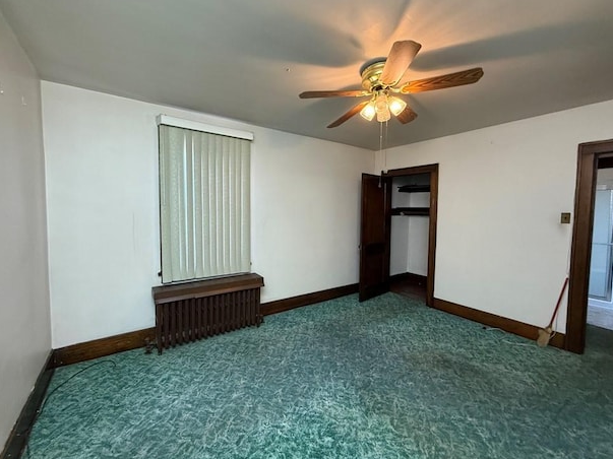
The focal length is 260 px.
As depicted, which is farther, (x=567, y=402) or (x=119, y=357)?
(x=119, y=357)

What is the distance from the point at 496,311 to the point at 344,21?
363 cm

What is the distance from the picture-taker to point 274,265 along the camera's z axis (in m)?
3.67

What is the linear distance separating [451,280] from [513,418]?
209 centimetres

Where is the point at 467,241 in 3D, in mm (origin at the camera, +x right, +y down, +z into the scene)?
(2237, 154, 3574)

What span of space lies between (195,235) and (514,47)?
323cm

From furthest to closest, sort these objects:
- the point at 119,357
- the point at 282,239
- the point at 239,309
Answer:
the point at 282,239
the point at 239,309
the point at 119,357

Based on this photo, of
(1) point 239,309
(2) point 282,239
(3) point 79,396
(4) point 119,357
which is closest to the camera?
(3) point 79,396

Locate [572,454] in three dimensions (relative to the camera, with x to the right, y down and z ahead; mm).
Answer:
(1605, 1354, 1575)

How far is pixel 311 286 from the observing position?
4.06 m

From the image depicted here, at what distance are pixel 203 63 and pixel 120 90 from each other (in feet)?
3.55

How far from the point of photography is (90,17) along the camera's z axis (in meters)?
1.47

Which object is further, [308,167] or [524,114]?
[308,167]

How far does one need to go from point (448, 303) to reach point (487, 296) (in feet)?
1.71

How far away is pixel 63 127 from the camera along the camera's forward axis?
2.27m

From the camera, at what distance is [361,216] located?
4.14 metres

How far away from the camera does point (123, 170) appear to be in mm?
2558

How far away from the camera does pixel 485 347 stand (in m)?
2.79

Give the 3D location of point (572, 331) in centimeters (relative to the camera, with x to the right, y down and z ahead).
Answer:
(279, 106, 272)

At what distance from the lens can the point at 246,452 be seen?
1.54 meters

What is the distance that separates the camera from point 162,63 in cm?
194

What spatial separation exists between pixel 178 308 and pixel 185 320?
162mm

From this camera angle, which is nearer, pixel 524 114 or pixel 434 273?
pixel 524 114
